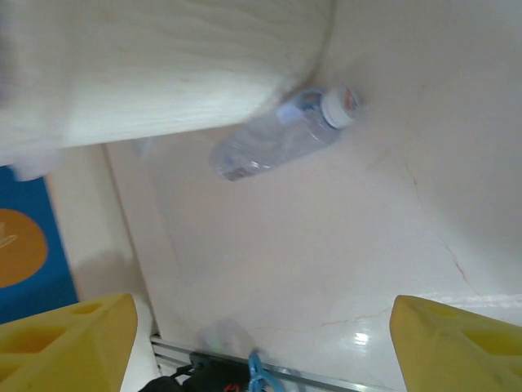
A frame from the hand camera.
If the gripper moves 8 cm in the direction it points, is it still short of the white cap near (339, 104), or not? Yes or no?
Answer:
yes
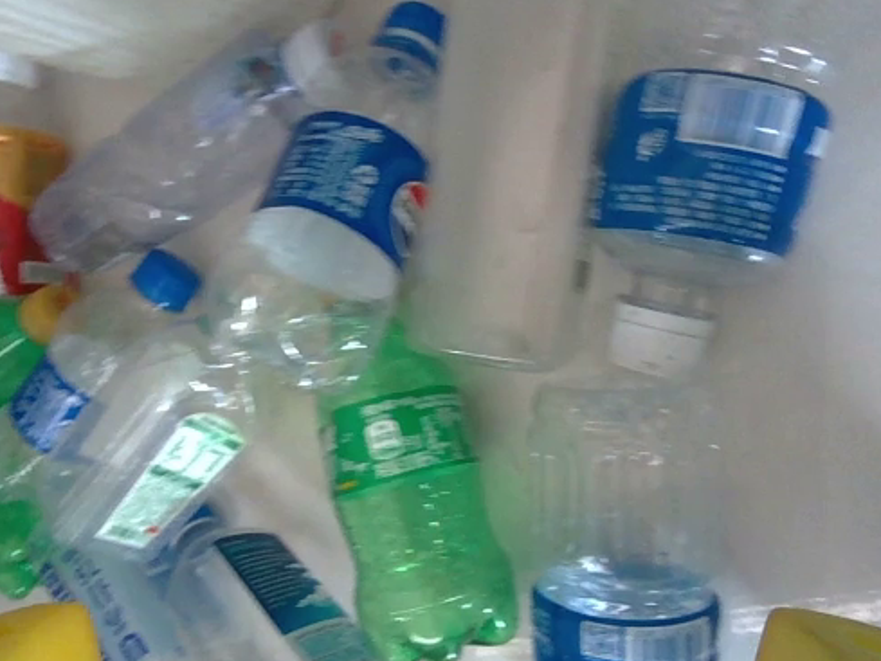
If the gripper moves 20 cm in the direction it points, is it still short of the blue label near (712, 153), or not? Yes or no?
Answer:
no
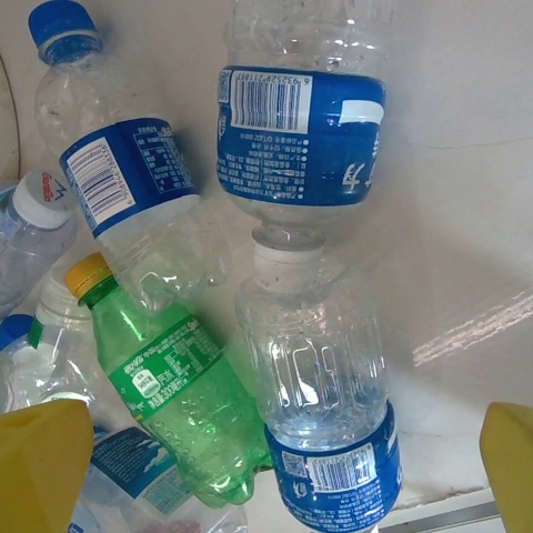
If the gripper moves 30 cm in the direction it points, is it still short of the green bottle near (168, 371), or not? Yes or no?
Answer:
no
